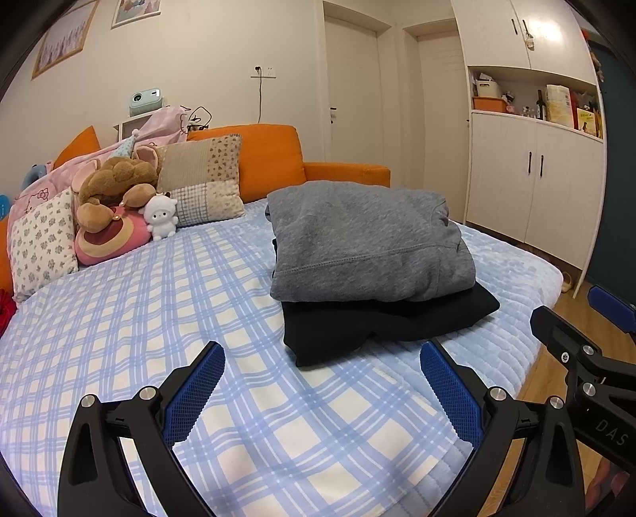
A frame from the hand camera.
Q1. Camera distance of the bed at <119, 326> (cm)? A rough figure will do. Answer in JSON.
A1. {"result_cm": 30}

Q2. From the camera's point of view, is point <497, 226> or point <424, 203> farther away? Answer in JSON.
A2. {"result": "point <497, 226>"}

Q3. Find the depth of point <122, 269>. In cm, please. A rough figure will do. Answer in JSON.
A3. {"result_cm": 51}

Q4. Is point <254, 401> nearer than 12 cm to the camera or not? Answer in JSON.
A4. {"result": false}

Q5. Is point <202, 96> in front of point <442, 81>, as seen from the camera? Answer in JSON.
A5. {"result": true}

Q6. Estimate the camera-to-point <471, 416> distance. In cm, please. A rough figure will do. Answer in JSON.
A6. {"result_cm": 6}

